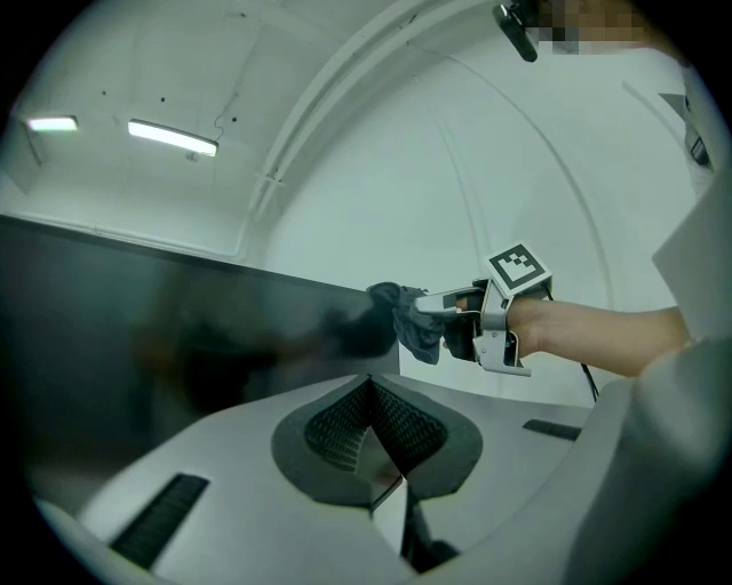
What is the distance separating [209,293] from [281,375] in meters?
0.09

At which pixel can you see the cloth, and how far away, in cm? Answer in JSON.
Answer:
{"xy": [412, 326], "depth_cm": 25.6}

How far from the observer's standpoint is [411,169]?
0.66m

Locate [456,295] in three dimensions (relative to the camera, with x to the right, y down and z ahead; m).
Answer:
(0.120, 0.004, 0.217)

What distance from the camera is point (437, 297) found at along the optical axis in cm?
23.4

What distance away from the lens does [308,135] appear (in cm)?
123.5

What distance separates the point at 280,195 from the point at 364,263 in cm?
241.4

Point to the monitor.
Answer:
(172, 331)

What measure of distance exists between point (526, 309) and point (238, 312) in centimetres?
28.7

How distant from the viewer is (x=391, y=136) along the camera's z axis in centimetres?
80.1

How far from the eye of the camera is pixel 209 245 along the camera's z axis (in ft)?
6.79

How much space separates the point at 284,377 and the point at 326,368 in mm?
47

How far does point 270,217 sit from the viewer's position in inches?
101.96

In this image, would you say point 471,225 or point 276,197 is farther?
point 276,197

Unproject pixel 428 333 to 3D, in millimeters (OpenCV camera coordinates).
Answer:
(91, 61, 247)

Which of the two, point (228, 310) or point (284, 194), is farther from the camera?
point (284, 194)

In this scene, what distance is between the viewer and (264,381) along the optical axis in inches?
4.83

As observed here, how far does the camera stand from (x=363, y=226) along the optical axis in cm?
85.8

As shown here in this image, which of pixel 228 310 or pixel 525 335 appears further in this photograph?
pixel 525 335
